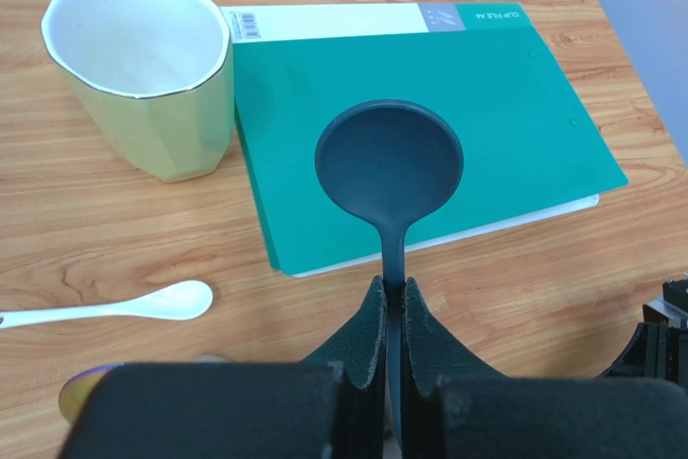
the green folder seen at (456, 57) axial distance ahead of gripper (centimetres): 30.5
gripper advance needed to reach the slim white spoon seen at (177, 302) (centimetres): 5.6
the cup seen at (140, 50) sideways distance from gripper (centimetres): left by 16.0
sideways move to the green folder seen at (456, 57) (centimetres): right by 5.4
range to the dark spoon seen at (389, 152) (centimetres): 12.4
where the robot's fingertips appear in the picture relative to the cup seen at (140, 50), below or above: below
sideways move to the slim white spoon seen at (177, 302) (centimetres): left by 14.0
